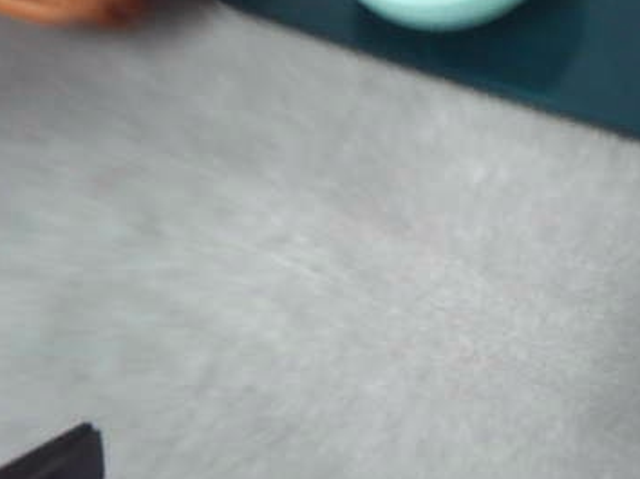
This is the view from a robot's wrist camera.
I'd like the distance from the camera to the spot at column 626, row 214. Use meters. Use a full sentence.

From the look of it, the spot at column 626, row 214 is 0.327 meters from the camera.

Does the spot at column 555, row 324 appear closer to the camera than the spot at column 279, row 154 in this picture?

Yes.

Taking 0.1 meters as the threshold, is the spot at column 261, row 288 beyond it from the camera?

Yes.

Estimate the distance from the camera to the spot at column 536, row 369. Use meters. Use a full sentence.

Relative to the camera, the spot at column 536, row 369 sits at a depth of 0.318 meters.

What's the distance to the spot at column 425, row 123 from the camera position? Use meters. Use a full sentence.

Looking through the camera, the spot at column 425, row 123 is about 0.363 meters away.

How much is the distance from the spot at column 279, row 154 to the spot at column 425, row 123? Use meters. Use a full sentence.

Going straight from the spot at column 279, row 154 to the spot at column 425, row 123 covers 0.068 meters.

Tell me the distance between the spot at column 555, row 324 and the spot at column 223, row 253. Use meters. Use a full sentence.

Measured in 3D, the distance from the spot at column 555, row 324 to the spot at column 223, row 253 is 0.149 meters.

